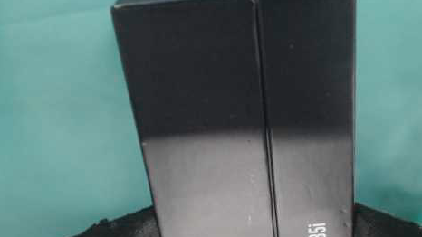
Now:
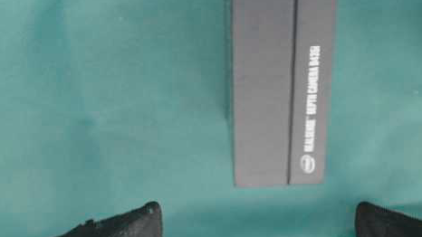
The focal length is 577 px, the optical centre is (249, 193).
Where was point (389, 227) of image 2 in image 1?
on the gripper
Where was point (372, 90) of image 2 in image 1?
[397, 89]
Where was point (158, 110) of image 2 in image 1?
hidden
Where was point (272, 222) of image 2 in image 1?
hidden
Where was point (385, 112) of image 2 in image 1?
[409, 109]
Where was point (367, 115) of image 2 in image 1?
[392, 111]
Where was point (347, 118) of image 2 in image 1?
[374, 114]
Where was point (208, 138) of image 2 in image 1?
hidden
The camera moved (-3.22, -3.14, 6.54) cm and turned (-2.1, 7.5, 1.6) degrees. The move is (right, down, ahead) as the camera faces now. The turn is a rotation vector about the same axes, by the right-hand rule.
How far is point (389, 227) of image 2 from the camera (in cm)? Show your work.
Same point in image 1: it moves with the camera, so can't triangulate
Depth by eye ≈ 13.5 cm
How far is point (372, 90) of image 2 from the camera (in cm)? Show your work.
Same point in image 1: (397, 89)
Lens distortion: small
Corrected for the turn = (397, 89) rotated by (2.1, -7.5, -1.6) degrees = (316, 67)
Disparity in x = 316 - 372 = -56 px
Pixels from centre = 316 - 249 = 67 px
Depth = (focal length * move right - pixels from centre * move ahead) / disparity = (577 * (-3.22) - 67 * 6.54) / (-56) = (-1857.94 - 438.18) / (-56) = -2296.12 / (-56) = 41.0 cm
